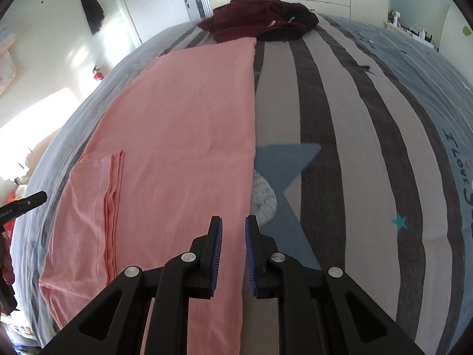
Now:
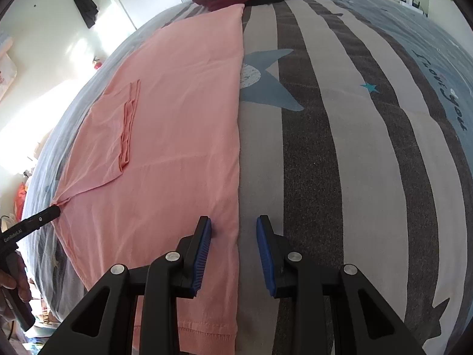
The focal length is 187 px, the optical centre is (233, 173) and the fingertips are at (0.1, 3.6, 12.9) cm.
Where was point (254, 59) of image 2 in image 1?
[269, 163]
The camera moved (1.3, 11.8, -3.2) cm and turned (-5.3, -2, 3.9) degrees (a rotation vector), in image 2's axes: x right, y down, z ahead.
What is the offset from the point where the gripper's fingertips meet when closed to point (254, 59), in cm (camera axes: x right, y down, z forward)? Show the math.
In image 1: (269, 163)
Lens distortion: too large to triangulate
Depth by eye: about 20.9 cm
Right of the camera: about 2.7 cm
Down from the camera: about -14.9 cm
From the fingertips = (right, down, depth) - fingertips = (2.7, -14.9, 20.9) - (0.1, 3.6, 12.9) = (2.6, -18.5, 8.0) cm
Would closing now pinch that exact spot? no
